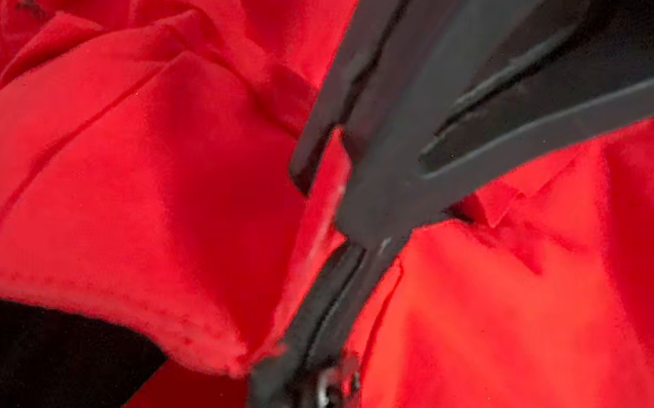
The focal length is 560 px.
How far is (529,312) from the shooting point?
19.7 cm

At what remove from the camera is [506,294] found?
0.196m

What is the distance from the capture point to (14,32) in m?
0.209

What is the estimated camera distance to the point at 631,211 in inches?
8.55

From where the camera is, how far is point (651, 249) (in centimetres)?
21.1

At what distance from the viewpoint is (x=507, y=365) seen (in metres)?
0.190

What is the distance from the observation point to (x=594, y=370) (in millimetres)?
198

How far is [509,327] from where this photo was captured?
0.635 feet

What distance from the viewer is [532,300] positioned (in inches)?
7.82
